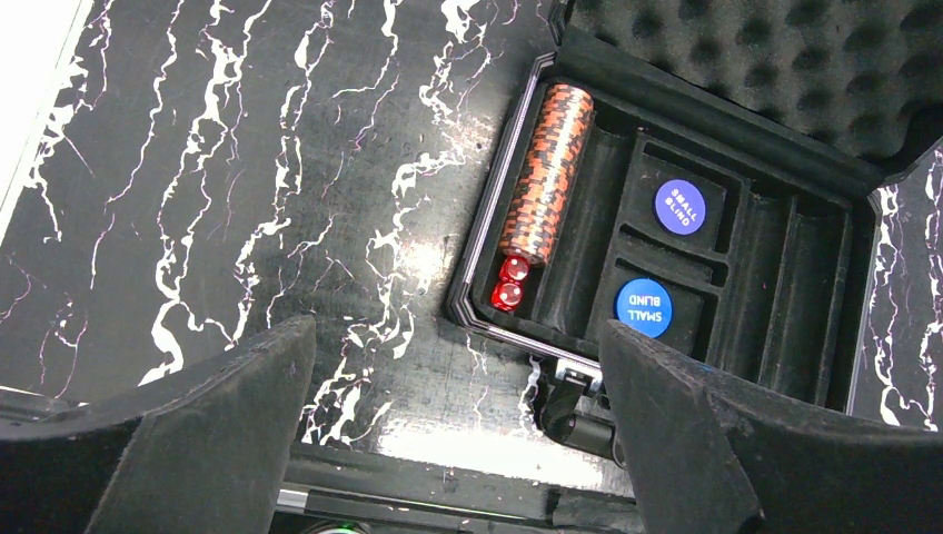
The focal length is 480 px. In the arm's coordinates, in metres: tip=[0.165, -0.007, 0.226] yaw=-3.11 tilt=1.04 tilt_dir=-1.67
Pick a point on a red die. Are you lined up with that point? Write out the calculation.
Red die: pixel (508, 294)
Where the gripper would land if lowered vertically: (400, 336)
Error right in the picture ≈ 0.075 m
Error up in the picture ≈ 0.030 m
Picture right, in the arm's axes = (cos(yaw), sin(yaw)) = (cos(-3.11), sin(-3.11)) = (-1.000, -0.032)
Picture up, in the arm's axes = (-sin(yaw), cos(yaw)) = (0.032, -1.000)
Move = error right · picture right + error up · picture up = 0.075 · (-1.000, -0.032) + 0.030 · (0.032, -1.000) = (-0.074, -0.032) m
Goal = tip + move = (0.165, -0.007) + (-0.074, -0.032) = (0.091, -0.039) m
Length of the move = √((-0.074)² + (-0.032)²) = 0.081 m
Lined up (within 0.02 m)? 0.081 ≥ 0.02, so no
